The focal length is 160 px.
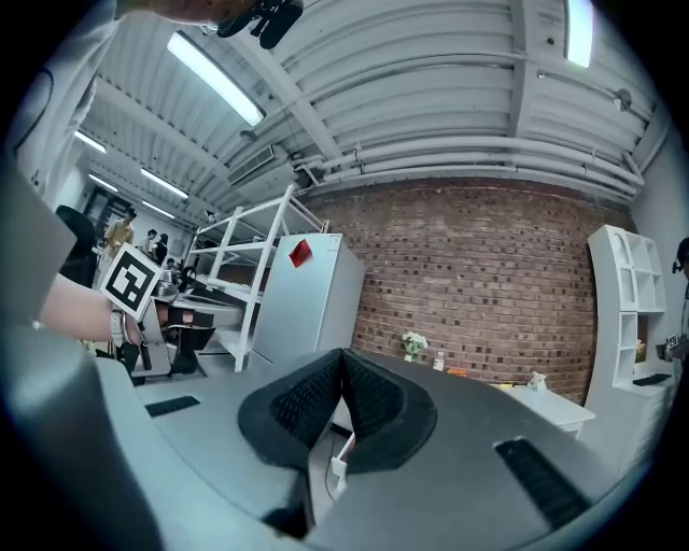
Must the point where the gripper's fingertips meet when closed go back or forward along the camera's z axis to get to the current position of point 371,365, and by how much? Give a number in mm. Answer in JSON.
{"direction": "back", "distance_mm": 22}

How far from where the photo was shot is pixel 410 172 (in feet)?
4.82

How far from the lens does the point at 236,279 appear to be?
2366mm

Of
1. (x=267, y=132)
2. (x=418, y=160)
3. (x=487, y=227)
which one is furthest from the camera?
(x=267, y=132)

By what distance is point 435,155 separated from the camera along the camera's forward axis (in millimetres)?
1153

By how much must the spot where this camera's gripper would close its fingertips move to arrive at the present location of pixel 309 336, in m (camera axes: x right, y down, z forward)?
(-0.181, 0.281, 0.706)

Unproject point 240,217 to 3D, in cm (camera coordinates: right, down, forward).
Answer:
(-119.5, -62.6, 162.4)

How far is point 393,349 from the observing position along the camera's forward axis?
1158mm

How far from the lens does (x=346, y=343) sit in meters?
1.18

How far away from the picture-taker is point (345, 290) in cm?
104.5

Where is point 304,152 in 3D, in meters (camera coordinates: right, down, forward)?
(-0.521, -1.525, 1.755)

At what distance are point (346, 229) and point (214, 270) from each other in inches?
59.69

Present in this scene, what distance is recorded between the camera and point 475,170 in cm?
117.3

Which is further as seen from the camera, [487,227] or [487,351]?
[487,227]

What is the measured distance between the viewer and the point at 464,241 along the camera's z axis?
1.14 m

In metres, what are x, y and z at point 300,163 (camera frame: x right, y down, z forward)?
(-0.535, -1.322, 1.711)

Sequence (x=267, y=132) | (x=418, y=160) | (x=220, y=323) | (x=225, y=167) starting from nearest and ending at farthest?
(x=220, y=323), (x=418, y=160), (x=267, y=132), (x=225, y=167)

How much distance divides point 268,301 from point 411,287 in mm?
1056

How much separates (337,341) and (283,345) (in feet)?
1.14

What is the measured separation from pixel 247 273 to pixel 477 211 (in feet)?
9.56

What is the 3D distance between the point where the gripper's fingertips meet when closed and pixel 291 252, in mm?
954

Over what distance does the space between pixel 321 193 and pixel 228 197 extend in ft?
8.06

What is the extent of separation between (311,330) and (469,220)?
148.2 centimetres

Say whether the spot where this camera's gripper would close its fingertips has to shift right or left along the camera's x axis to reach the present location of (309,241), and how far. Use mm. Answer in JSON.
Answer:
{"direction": "left", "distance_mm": 218}

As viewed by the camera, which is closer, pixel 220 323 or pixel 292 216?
pixel 220 323

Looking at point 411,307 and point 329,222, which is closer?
point 411,307

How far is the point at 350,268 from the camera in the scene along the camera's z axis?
1093 millimetres
